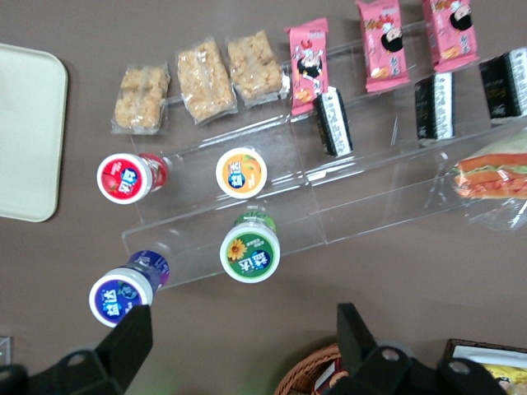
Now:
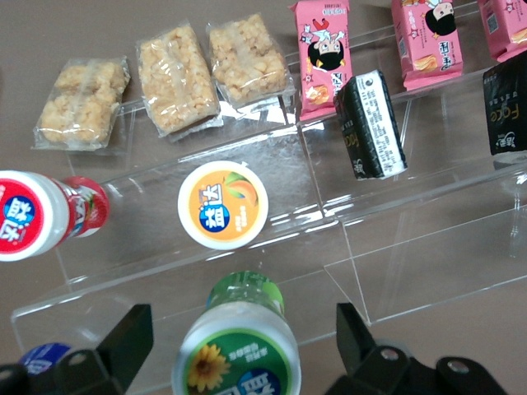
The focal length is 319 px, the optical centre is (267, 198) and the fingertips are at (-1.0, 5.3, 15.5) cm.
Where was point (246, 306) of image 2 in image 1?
[254, 223]
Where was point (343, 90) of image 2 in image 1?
[315, 101]
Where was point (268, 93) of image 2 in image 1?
[269, 93]
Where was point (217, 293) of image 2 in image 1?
[238, 221]
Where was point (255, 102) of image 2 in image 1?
[261, 98]
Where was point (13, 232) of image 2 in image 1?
[126, 188]
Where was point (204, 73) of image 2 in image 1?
[225, 78]
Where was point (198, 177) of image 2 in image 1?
[227, 157]
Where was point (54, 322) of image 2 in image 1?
[145, 239]
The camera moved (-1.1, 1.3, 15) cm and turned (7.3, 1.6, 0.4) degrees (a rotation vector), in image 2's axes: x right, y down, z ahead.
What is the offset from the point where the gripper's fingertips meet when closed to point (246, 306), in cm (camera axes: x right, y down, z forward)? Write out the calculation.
Same point in image 1: (254, 223)
Lens distortion: small
Corrected for the turn = (254, 223) rotated by (-7.3, -1.6, -0.4) degrees = (245, 265)
Shift in y = 265 - 306 = -41 px
Pixels from centre = 265 - 198 = 67 px
Depth = (focal length × move down - pixels from centre × move ahead) / shift = (319 × 1.3 - 67 × 15) / (-41) = (414.7 - 1005) / (-41) = -590.3 / (-41) = 14.4 cm
Right of the camera = (x - centre x) × depth / focal length = (246 - 267) × 14.4 / 319 = -0.9 cm
Down from the camera = (y - centre y) × depth / focal length = (306 - 198) × 14.4 / 319 = 4.9 cm
From the fingertips = (right, down, depth) - fingertips = (-0.9, 4.9, 14.4) - (-1.0, 5.3, 15.5) = (0.1, -0.4, -1.1) cm
Would the fingertips close on that exact spot? yes
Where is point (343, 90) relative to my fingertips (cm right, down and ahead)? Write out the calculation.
Same point in image 1: (315, 101)
Lens distortion: small
Corrected for the turn = (315, 101) rotated by (-7.3, -1.6, -0.4) degrees = (304, 144)
Shift in y = 144 - 90 = 54 px
Pixels from centre = 144 - 198 = -54 px
Depth = (focal length × move down - pixels from centre × move ahead) / shift = (319 × 1.3 - (-54) × 15) / 54 = (414.7 - (-810)) / 54 = 1224.7 / 54 = 22.7 cm
Right of the camera = (x - centre x) × depth / focal length = (343 - 267) × 22.7 / 319 = 5.4 cm
Down from the camera = (y - centre y) × depth / focal length = (90 - 198) × 22.7 / 319 = -7.7 cm
From the fingertips = (right, down, depth) - fingertips = (5.4, -7.7, 22.7) - (-1.0, 5.3, 15.5) = (6.4, -13.0, 7.2) cm
Would the fingertips close on that exact spot? no
